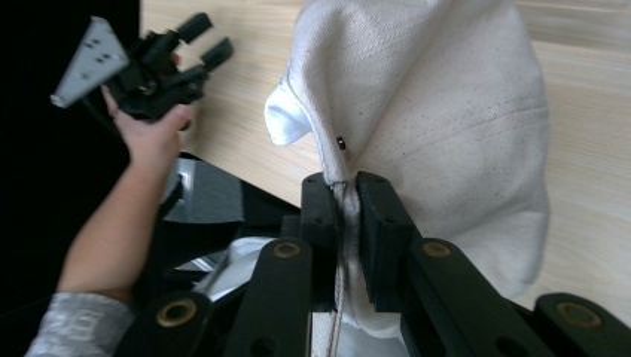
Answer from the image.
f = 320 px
In this picture, how far from the camera is pixel (98, 42)?
A. 0.270 metres
B. 0.379 metres

A.

Of pixel (475, 290) and pixel (351, 133), which sits deeper in the scene?
A. pixel (475, 290)
B. pixel (351, 133)

B.

Please compare pixel (359, 213) and pixel (252, 51) and say which is nearer to the camera.
A. pixel (252, 51)
B. pixel (359, 213)

B.

Please determine how far apart pixel (351, 133) and pixel (359, 213) are.
A. 0.094 metres
B. 0.023 metres
C. 0.046 metres
D. 0.193 metres

C.

